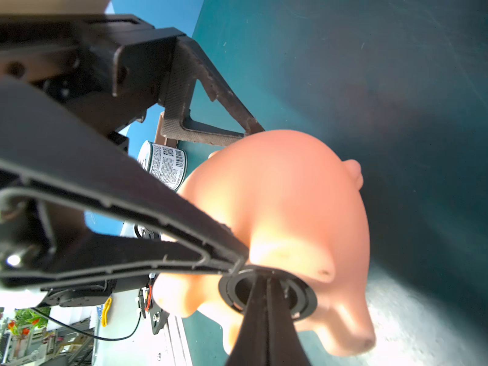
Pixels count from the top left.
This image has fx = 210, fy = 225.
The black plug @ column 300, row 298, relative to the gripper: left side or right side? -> right
